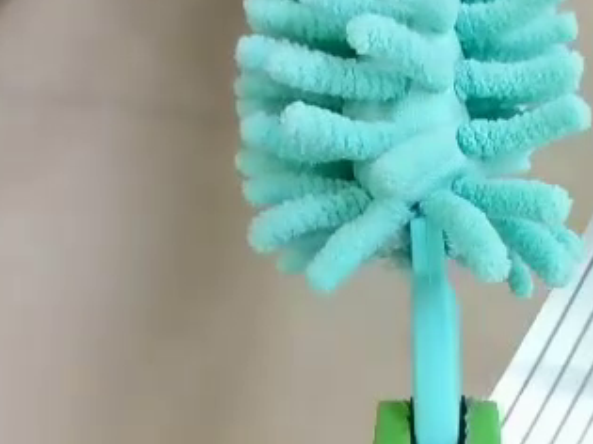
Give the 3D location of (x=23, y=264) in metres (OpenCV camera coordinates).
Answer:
(-0.154, 0.022, 0.364)

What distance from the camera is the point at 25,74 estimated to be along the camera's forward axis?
375 millimetres

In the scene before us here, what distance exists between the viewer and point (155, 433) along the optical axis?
373mm

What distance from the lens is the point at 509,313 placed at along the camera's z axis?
44.1 cm

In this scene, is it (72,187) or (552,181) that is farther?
(552,181)

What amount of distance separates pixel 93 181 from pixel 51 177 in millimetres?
24

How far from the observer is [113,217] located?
38.0cm

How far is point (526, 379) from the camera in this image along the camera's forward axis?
59.6 centimetres

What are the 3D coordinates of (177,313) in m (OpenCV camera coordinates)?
(-0.068, 0.051, 0.384)

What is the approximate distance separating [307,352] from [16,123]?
0.715 ft

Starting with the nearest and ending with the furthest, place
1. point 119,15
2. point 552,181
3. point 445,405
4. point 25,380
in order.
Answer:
point 445,405 < point 25,380 < point 119,15 < point 552,181

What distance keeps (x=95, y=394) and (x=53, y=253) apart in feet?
0.268

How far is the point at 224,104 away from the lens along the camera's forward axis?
15.91 inches

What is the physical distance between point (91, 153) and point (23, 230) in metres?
0.058

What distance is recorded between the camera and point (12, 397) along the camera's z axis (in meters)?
0.354

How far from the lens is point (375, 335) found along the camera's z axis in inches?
16.28

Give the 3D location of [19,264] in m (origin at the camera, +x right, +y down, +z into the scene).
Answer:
(-0.156, 0.022, 0.363)

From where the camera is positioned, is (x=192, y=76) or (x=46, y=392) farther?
(x=192, y=76)

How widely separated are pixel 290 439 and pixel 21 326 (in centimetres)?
17.0

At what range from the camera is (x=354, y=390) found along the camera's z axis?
0.407 meters

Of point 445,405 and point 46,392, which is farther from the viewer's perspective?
point 46,392

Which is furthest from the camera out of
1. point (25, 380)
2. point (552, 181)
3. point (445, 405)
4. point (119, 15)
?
point (552, 181)

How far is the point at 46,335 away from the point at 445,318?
0.958 feet
